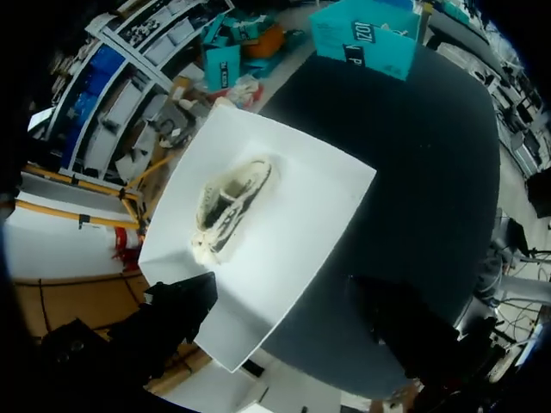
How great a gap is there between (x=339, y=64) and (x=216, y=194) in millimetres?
499

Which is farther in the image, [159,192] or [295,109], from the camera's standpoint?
[159,192]

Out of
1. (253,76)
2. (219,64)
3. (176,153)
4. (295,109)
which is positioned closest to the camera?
(295,109)

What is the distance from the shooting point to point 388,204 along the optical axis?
0.308m

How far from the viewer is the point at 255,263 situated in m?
0.366

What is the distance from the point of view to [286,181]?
37.3 centimetres

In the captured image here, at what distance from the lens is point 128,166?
144.0 cm

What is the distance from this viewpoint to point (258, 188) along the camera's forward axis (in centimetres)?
33.6

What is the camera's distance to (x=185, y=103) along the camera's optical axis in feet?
4.086

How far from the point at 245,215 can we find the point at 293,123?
0.783 feet

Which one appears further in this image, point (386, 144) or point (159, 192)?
point (159, 192)

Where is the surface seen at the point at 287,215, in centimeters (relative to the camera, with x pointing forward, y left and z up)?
(36.2, -1.2, -0.7)

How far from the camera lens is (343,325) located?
296mm

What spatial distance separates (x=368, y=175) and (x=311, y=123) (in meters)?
0.228

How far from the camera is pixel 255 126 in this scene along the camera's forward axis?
12.06 inches

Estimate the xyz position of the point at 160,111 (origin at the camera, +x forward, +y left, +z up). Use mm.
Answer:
(1256, 1148, 962)

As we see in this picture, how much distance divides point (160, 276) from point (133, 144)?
1.737 meters

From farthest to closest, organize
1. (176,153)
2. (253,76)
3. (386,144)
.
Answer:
(176,153)
(253,76)
(386,144)

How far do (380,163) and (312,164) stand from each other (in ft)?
0.476

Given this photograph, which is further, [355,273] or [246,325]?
[246,325]

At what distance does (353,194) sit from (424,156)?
0.202 metres

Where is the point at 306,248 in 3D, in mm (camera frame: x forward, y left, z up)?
(342, -50, -69)

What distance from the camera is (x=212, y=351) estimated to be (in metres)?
0.227
